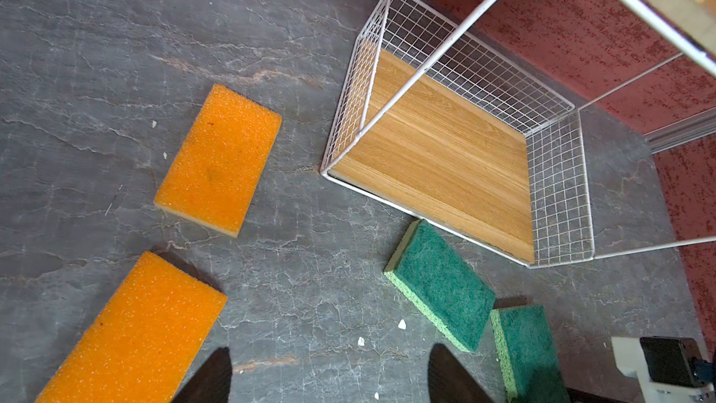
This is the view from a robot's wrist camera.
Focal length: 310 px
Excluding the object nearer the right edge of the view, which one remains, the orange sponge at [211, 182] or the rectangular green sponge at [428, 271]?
The orange sponge.
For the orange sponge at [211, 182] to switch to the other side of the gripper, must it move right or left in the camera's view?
Right.
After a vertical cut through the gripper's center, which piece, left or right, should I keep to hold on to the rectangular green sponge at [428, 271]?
Right.
